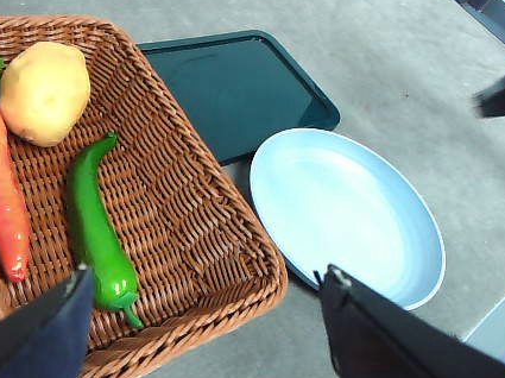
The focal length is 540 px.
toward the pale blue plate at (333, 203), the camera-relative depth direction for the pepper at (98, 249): farther
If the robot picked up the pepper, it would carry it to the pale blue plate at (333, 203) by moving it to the right in the frame.
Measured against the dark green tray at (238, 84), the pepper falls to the left in the image.
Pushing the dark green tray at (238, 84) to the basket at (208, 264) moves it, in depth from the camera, closer
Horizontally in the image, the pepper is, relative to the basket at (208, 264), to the left.
